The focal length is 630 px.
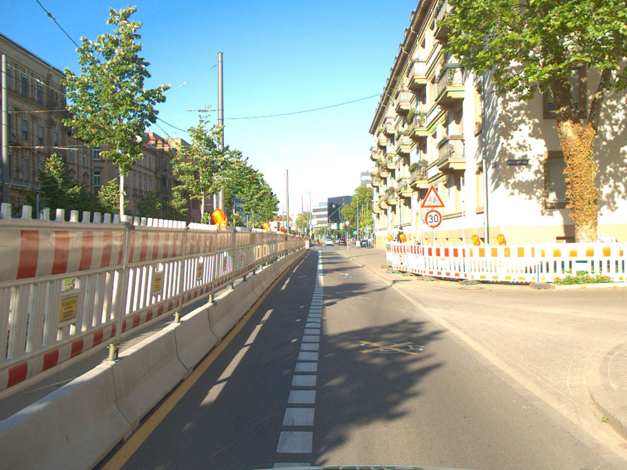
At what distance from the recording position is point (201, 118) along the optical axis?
25.3m

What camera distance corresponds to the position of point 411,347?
29.2 ft

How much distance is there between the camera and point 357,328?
1064cm

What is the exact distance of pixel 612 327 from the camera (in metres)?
9.83

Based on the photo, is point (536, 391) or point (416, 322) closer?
point (536, 391)

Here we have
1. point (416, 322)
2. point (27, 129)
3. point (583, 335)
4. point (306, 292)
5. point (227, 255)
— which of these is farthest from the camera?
point (27, 129)

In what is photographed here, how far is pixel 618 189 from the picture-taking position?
23175 mm

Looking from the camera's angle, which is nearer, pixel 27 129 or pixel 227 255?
pixel 227 255

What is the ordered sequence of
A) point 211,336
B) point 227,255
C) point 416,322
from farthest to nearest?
point 416,322, point 227,255, point 211,336

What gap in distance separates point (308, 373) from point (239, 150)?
2870 centimetres

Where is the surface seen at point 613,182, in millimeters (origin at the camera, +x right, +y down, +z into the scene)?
(11209, -1866, 23181)

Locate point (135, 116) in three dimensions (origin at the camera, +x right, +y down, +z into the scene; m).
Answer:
(-4.31, -2.74, 15.53)

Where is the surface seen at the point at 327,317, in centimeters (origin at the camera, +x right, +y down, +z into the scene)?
(26, 149, 1203)

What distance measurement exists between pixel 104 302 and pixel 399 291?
45.4ft

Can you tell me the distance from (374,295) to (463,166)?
14.3 meters

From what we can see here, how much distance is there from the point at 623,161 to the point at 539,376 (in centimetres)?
1908

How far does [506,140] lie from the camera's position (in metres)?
23.3

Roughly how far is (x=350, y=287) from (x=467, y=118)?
12921 mm

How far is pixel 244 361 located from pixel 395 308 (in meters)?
6.43

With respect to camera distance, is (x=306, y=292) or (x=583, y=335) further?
(x=306, y=292)

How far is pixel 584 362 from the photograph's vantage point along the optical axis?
24.5 ft

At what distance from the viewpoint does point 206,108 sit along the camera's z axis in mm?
25386

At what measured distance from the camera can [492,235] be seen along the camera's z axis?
24.4 m
